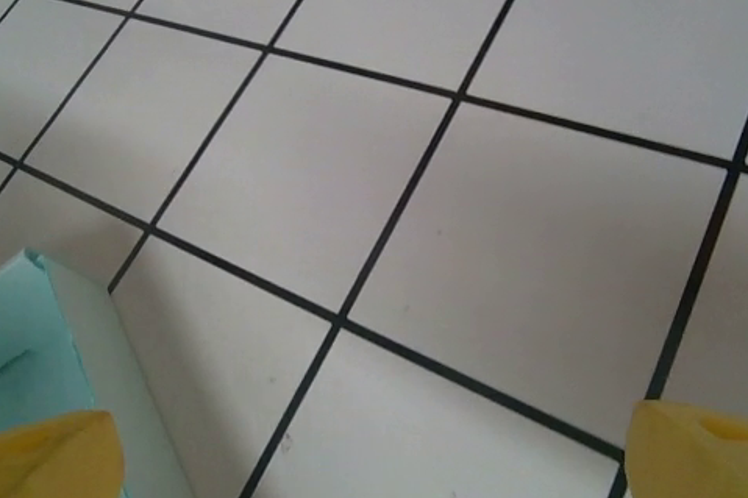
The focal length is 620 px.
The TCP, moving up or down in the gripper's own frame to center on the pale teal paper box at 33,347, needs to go 89 mm down.
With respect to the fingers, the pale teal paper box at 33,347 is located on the left.
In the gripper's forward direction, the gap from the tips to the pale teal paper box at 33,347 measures 131 mm.
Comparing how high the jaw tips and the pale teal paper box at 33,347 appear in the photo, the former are lower.
